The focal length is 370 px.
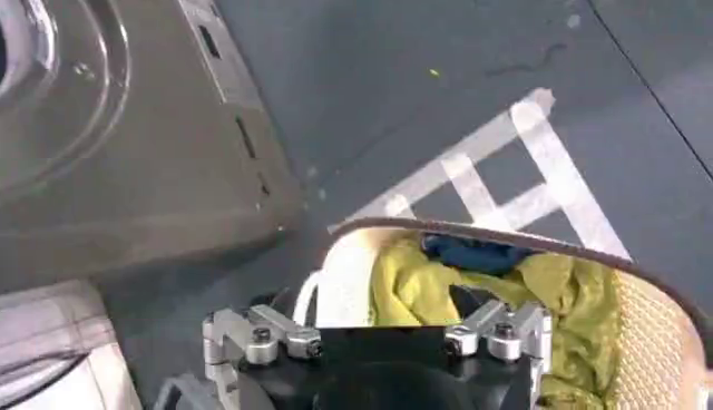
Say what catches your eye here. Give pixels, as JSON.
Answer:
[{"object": "laundry basket", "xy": [652, 322]}]

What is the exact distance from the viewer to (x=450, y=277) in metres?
0.585

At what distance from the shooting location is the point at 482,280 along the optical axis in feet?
1.900
